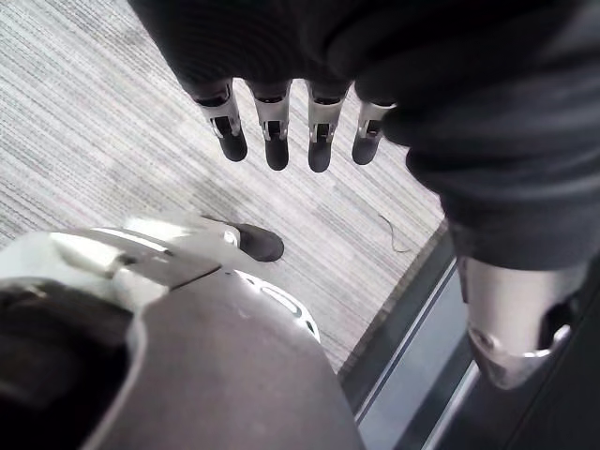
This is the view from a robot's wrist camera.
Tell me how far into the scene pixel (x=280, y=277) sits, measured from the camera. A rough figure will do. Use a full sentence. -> Looking through the camera, pixel (x=280, y=277) is about 58 cm away.
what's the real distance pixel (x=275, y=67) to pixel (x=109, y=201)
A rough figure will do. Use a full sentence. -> The segment joining pixel (x=275, y=67) and pixel (x=109, y=201) has a length of 53 cm.
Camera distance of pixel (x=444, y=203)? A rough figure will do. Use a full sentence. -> The estimated depth of pixel (x=444, y=203) from the camera is 7 cm.
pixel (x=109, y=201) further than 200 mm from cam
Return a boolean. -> True
